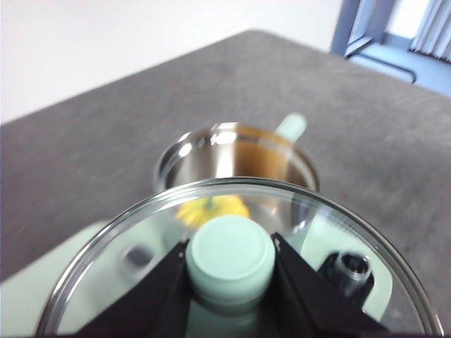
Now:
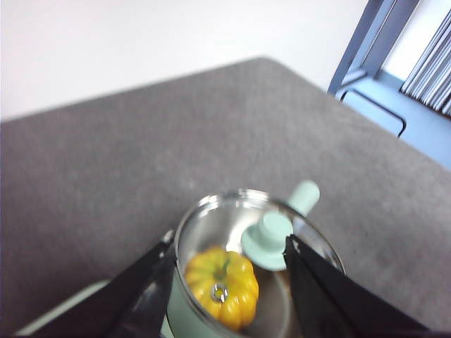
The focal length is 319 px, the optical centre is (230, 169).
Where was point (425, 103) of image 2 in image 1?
[438, 56]
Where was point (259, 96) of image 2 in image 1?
[248, 64]
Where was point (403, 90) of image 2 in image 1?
[412, 48]
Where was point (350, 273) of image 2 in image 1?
[352, 205]
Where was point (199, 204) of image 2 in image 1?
[176, 141]
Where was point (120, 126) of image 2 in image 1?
[115, 110]
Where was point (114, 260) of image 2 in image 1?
hidden
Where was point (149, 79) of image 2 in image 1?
[138, 66]
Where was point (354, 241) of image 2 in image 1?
[357, 175]
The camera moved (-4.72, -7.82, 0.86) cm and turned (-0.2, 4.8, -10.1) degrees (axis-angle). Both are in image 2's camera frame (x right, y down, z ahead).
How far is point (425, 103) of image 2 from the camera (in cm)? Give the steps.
Match in image 1: (438, 56)
Lens distortion: small
Corrected for the turn = (438, 56) rotated by (0.2, -4.8, 10.1) degrees = (418, 95)
Disparity in y = 95 - 103 = -8 px, too small to triangulate
Depth ~ 293.4 cm
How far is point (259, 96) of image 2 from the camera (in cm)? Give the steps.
Match in image 1: (248, 64)
Lens distortion: small
Corrected for the turn = (248, 64) rotated by (0.2, -4.8, 10.1) degrees = (240, 66)
Disparity in y = 66 - 96 = -30 px
Pixels from centre = 66 - 169 = -103 px
Depth = (focal length * move down - pixels from centre * move ahead) / disparity = (319 * (-7.82) - (-103) * 0.86) / (-30) = (-2494.58 - (-88.58)) / (-30) = -2406 / (-30) = 80.2 cm
